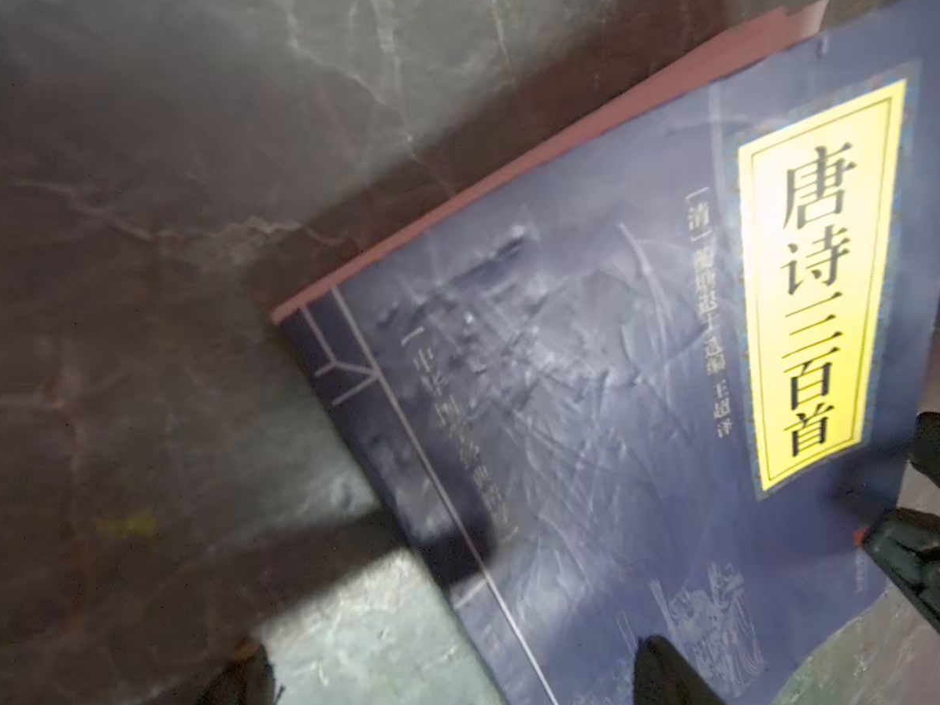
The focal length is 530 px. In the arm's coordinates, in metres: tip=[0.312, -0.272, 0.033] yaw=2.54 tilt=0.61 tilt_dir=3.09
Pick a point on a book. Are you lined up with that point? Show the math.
Book: pixel (616, 367)
Where the gripper would land, going straight down: (405, 605)
Error right in the picture ≈ 0.042 m
Error up in the picture ≈ 0.046 m
Picture right, in the arm's axes = (cos(yaw), sin(yaw)) = (cos(2.54), sin(2.54)) = (-0.824, 0.566)
Picture up, in the arm's axes = (-sin(yaw), cos(yaw)) = (-0.566, -0.824)
Move = error right × picture right + error up × picture up = 0.042 × (-0.824, 0.566) + 0.046 × (-0.566, -0.824) = (-0.061, -0.014) m
Target = tip + move = (0.312, -0.272) + (-0.061, -0.014) = (0.251, -0.286) m
Length of the move = √((-0.061)² + (-0.014)²) = 0.063 m
Lined up (within 0.02 m)? 0.063 ≥ 0.02, so no
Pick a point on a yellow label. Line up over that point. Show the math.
Yellow label: pixel (816, 171)
Where the gripper would land, going straight down: (405, 605)
Error right in the picture ≈ 0.073 m
Error up in the picture ≈ 0.083 m
Picture right, in the arm's axes = (cos(yaw), sin(yaw)) = (cos(2.54), sin(2.54)) = (-0.824, 0.566)
Picture up, in the arm's axes = (-sin(yaw), cos(yaw)) = (-0.566, -0.824)
Move = error right × picture right + error up × picture up = 0.073 × (-0.824, 0.566) + 0.083 × (-0.566, -0.824) = (-0.107, -0.027) m
Target = tip + move = (0.312, -0.272) + (-0.107, -0.027) = (0.205, -0.299) m
Length of the move = √((-0.107)² + (-0.027)²) = 0.110 m
Lined up before moving (within 0.02 m)? 0.110 ≥ 0.02, so no
